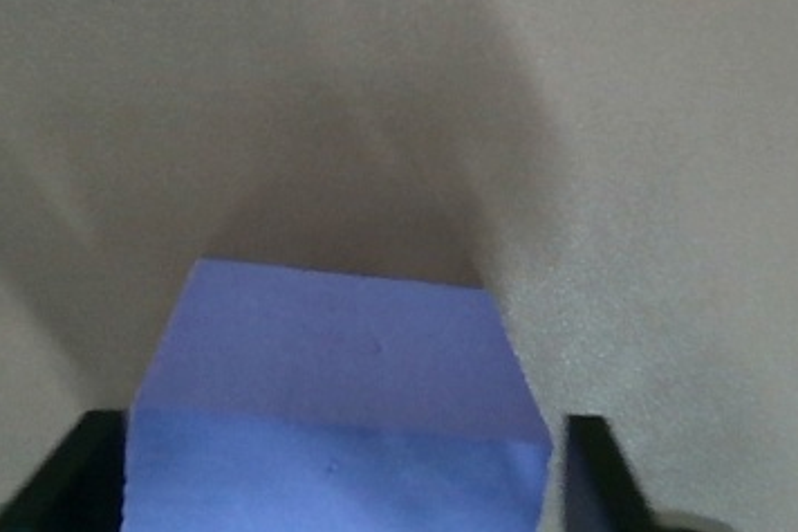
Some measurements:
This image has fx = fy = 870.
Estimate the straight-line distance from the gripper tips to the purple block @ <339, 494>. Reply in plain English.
4.6 cm, roughly.
